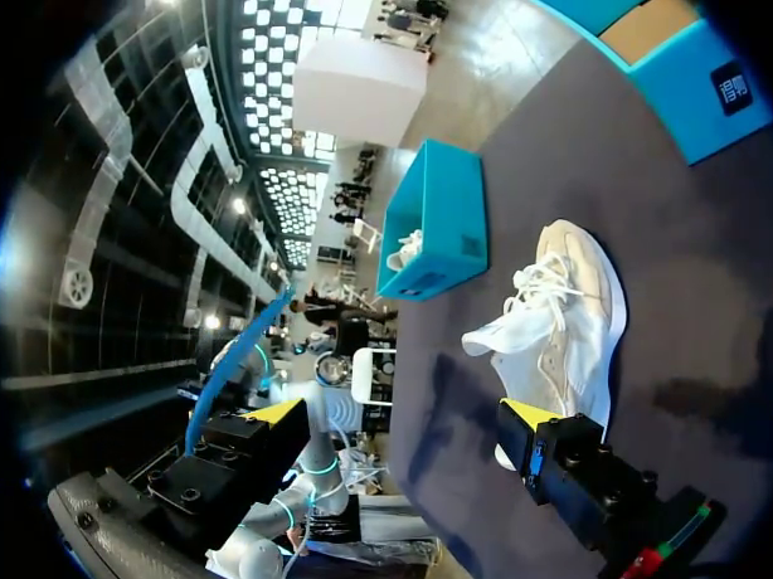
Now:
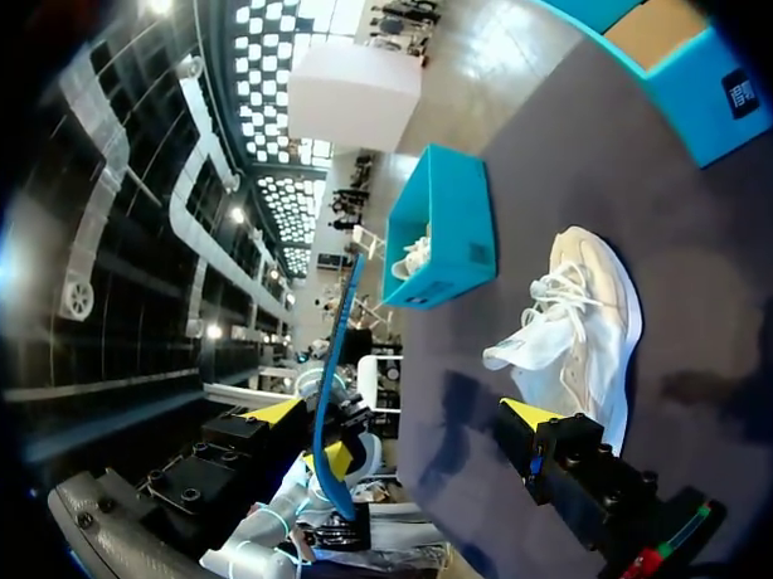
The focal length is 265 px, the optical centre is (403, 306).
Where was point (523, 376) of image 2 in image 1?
[504, 364]
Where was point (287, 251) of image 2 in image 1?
[288, 242]
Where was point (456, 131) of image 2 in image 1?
[459, 128]
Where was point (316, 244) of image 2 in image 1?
[317, 237]
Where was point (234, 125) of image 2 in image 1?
[239, 115]
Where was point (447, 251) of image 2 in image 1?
[440, 243]
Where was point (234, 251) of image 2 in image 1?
[235, 241]
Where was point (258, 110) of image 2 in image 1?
[263, 101]
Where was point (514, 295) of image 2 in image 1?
[504, 288]
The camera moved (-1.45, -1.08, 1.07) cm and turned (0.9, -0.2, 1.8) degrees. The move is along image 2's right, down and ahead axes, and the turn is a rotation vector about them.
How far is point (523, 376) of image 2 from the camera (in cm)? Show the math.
Same point in image 1: (504, 364)
Lens distortion: too large to triangulate
Depth by eye ≈ 24.8 cm
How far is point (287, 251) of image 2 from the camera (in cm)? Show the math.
Same point in image 1: (288, 242)
Lens distortion: too large to triangulate
Depth by eye ≈ 750.8 cm
